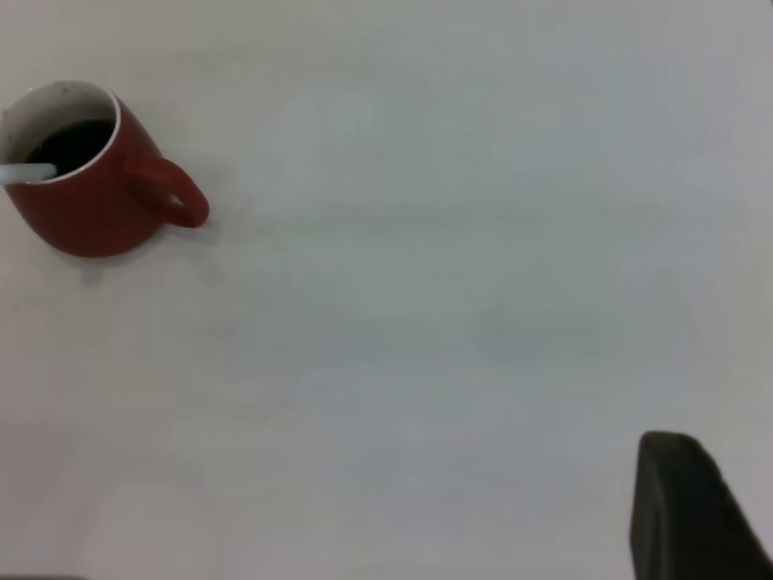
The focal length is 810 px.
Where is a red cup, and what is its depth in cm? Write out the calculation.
Location: (95, 198)
Opposite edges: (33, 230), (145, 130)
Size in the image = √((145 − 33)² + (230 − 130)²) = 150 px
Physical size ≈ 10.0 cm
Distance from the camera = focal length × physical size ÷ size in the image = 810 × 10.0 ÷ 150 = 54.0 cm
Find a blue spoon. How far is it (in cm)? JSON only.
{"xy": [24, 174], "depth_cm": 50.4}
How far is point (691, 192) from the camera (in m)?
0.567
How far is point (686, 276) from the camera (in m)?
0.534
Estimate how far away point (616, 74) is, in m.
0.623
